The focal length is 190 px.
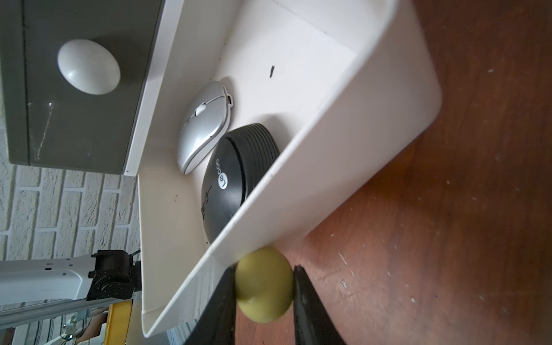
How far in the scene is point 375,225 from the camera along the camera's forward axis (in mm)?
146

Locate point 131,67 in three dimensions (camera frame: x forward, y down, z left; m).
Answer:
(0.133, -0.070, 0.103)

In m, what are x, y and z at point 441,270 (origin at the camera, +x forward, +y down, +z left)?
(0.119, 0.054, -0.097)

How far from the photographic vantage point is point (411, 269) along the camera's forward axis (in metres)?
0.128

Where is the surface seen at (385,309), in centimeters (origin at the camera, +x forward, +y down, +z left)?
(13.6, 8.7, -7.4)

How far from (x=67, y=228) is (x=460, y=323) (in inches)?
33.84

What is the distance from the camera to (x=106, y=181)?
59.4 cm

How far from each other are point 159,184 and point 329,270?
0.617 ft

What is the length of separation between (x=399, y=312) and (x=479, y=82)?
138 mm

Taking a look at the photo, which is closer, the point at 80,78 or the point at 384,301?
the point at 80,78

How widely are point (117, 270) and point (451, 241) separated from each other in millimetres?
573

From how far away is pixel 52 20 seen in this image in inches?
4.00

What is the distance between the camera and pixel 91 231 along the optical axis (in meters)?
0.593

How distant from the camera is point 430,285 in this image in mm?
121

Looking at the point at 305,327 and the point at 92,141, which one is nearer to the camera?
the point at 305,327

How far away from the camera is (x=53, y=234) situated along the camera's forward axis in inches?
21.28

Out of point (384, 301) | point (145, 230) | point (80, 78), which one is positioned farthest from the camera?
point (145, 230)

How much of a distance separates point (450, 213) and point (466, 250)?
1.9 cm

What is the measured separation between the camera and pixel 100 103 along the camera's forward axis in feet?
0.455

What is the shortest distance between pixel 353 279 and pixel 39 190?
796 millimetres

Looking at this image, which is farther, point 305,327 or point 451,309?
point 451,309

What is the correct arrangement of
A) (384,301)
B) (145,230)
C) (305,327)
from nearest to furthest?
(305,327)
(384,301)
(145,230)

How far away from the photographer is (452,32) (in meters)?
0.127
